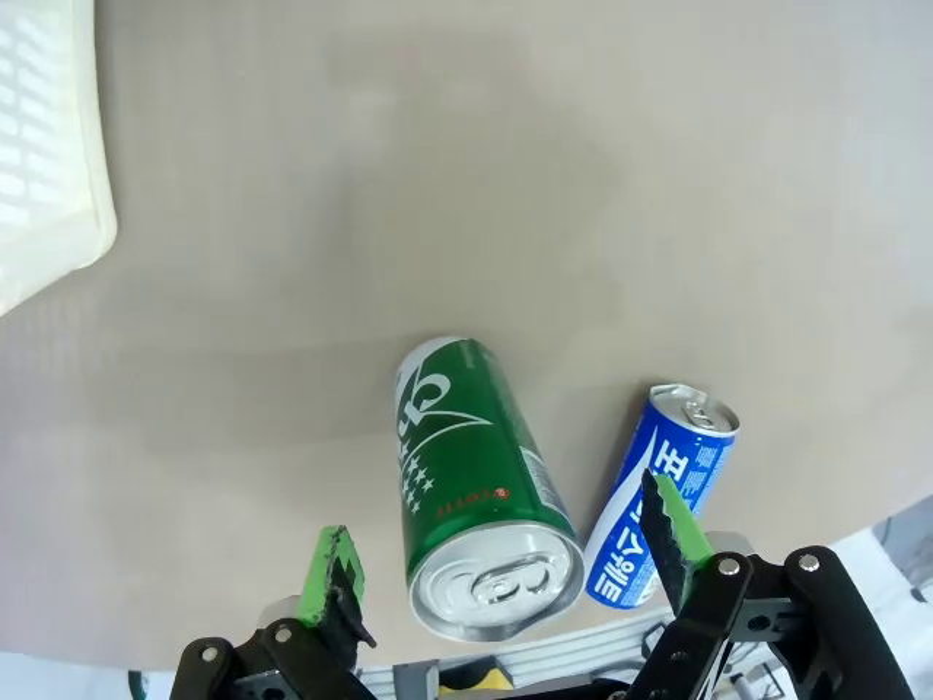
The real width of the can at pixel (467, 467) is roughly 48 millimeters.
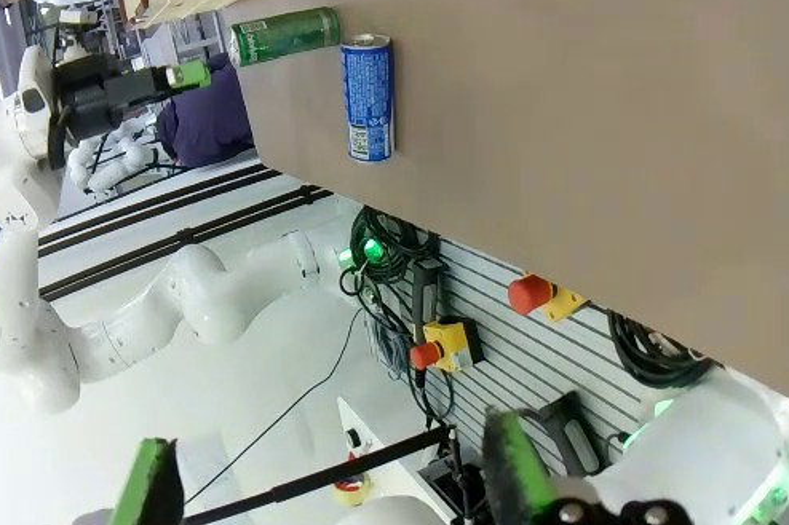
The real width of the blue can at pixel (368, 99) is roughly 51 millimeters.
